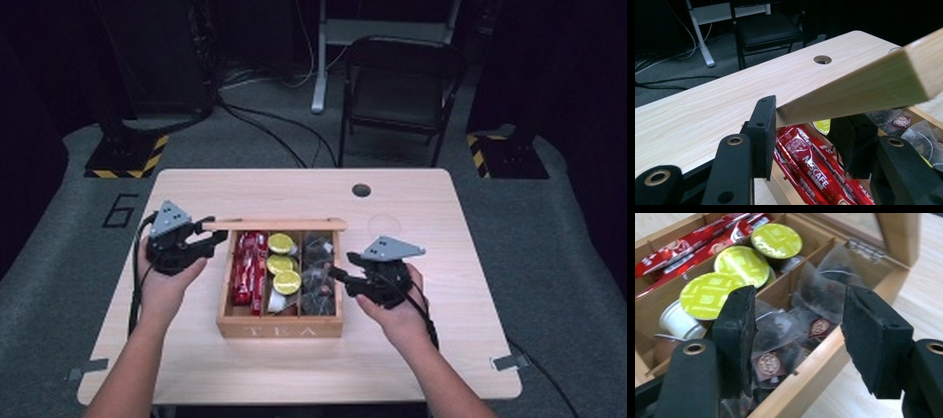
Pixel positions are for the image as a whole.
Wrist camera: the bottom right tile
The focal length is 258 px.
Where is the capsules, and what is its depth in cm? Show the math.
Position in the image: (743, 265)
Edges: (719, 254), (768, 274)
Size in pixels = sqrt((768 - 719)^2 + (274 - 254)^2) = 53 px
Real size: about 5.2 cm
Depth = focal length * real size / size in pixels = 258 * 5.2 / 53 = 25.3 cm
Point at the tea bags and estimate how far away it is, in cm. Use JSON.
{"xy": [811, 300], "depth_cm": 22.5}
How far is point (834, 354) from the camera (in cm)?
18.6
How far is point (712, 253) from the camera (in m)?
0.259
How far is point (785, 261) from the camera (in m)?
0.275
